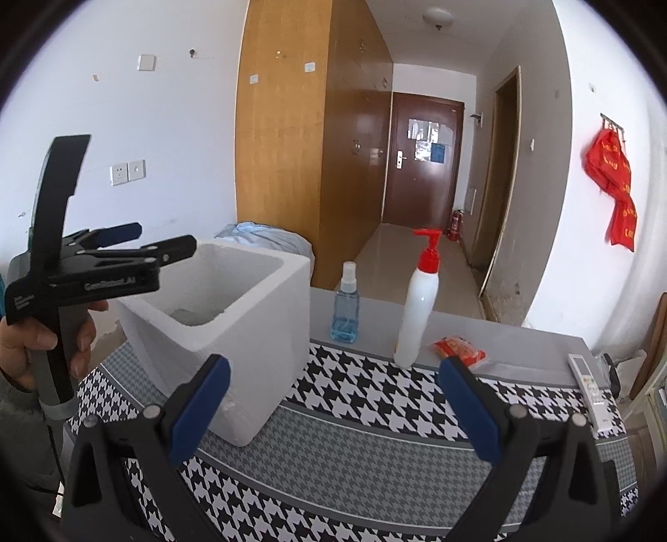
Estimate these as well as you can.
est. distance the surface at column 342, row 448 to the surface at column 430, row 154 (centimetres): 370.8
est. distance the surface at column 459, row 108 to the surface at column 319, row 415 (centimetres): 389.3
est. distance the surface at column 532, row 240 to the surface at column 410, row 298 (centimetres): 138.4
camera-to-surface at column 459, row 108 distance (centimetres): 259.7
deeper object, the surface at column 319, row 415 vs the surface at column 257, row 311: surface at column 319, row 415
